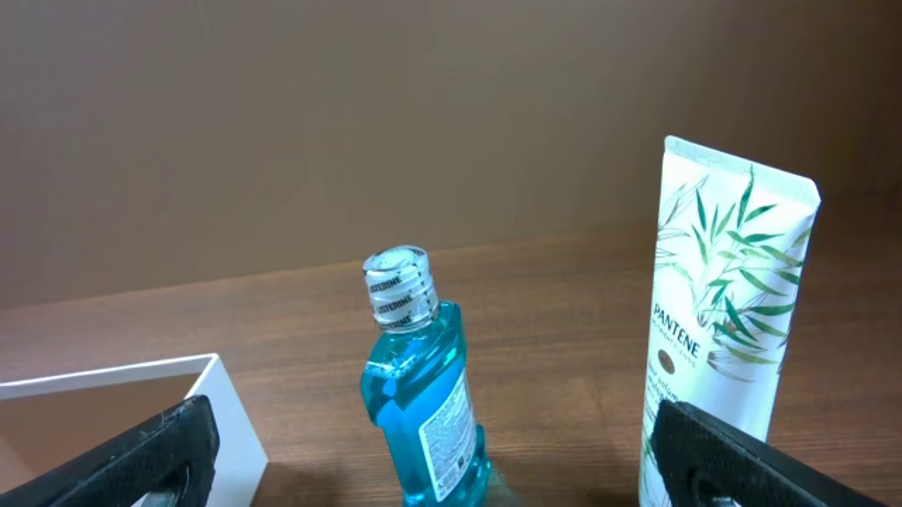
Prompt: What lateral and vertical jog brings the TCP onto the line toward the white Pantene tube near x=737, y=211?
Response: 3.7 inches to the right, 0.8 inches up

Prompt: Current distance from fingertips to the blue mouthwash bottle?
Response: approximately 4.7 inches

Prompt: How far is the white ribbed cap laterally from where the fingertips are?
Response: 0.9 inches to the left

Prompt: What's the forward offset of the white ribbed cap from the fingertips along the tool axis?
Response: approximately 4.4 inches

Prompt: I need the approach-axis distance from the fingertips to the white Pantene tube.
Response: approximately 2.7 inches

